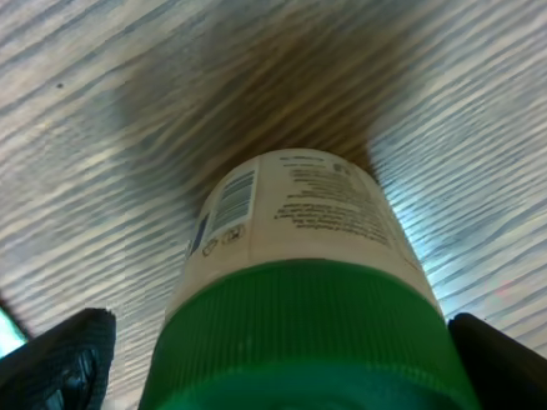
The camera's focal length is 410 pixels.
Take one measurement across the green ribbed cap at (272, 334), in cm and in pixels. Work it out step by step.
Actual size ≈ 5.5 cm
Edges: (160, 334), (448, 334)
Size in the image = 448 - 160 = 288 px
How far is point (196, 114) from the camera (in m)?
0.128
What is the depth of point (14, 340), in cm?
16.1
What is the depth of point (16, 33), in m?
0.117
